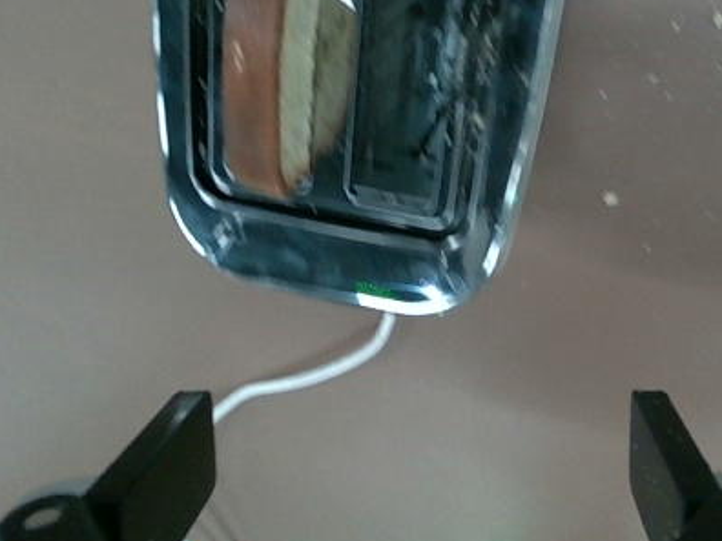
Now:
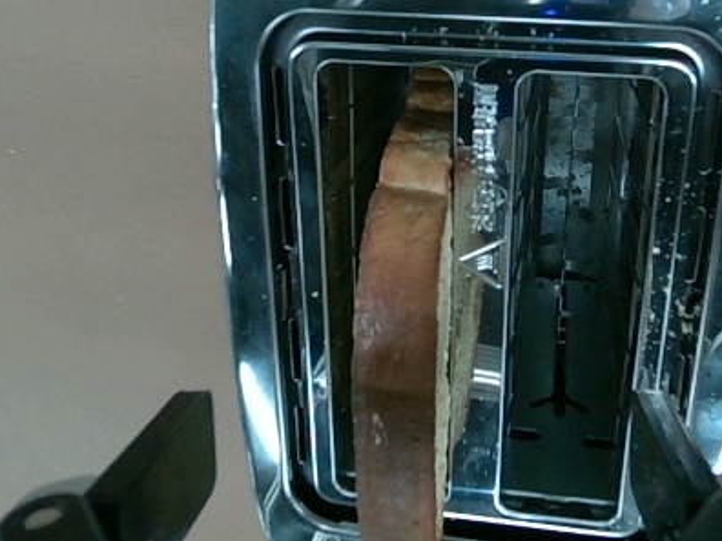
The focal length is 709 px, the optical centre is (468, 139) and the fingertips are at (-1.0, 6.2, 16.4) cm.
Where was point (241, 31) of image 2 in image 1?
out of view
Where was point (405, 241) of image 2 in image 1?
out of view
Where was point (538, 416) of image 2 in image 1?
[397, 158]
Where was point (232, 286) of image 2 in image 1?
out of view
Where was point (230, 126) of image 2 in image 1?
out of view
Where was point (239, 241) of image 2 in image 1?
out of view
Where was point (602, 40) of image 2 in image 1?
out of view
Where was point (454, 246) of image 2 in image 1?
out of view
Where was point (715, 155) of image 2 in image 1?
out of view
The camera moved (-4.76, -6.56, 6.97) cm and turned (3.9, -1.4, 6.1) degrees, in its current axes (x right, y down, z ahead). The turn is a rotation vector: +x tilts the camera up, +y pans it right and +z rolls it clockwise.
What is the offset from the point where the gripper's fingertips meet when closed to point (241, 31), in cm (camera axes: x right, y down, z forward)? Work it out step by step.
In image 1: out of view, so can't triangulate
Depth ≈ 17.9 cm
Right of the camera = (x - centre x) × depth / focal length = (241 - 468) × 17.9 / 709 = -5.7 cm
Down from the camera = (y - centre y) × depth / focal length = (31 - 139) × 17.9 / 709 = -2.7 cm
Offset = (right, down, depth) - fingertips = (-5.7, -2.7, 17.9) - (-1.0, 6.2, 16.4) = (-4.7, -8.9, 1.5) cm
Between the fingers? no
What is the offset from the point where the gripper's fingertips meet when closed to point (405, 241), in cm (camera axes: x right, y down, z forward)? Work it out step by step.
In image 1: out of view, so can't triangulate
Depth ≈ 15.8 cm
Right of the camera = (x - centre x) × depth / focal length = (405 - 468) × 15.8 / 709 = -1.4 cm
Down from the camera = (y - centre y) × depth / focal length = (241 - 139) × 15.8 / 709 = 2.3 cm
Offset = (right, down, depth) - fingertips = (-1.4, 2.3, 15.8) - (-1.0, 6.2, 16.4) = (-0.4, -3.9, -0.6) cm
Between the fingers? no
